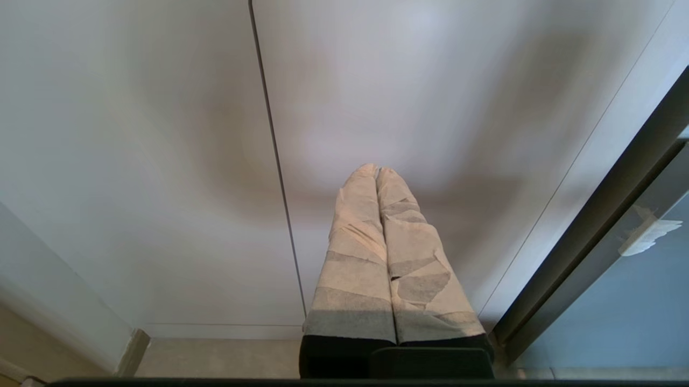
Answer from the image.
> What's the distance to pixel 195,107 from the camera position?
18.1 inches.
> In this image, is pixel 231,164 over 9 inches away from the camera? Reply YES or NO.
YES.
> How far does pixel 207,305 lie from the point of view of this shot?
35.1 inches.
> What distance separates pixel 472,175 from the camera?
22.3 inches.
